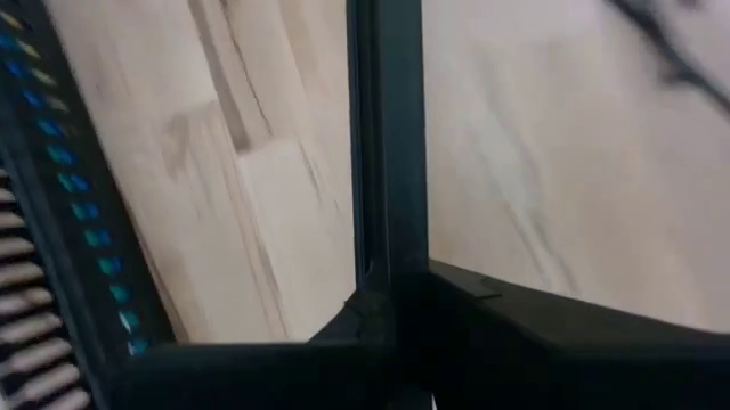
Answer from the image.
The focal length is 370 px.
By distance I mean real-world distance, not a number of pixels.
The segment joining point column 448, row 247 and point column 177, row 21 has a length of 18 centimetres.
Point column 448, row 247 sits 17 centimetres from the camera.
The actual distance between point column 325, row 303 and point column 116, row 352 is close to 10 centimetres.
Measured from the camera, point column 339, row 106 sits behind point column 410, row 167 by 10 centimetres.
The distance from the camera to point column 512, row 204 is 17 centimetres.
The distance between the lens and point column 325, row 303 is 18 centimetres.
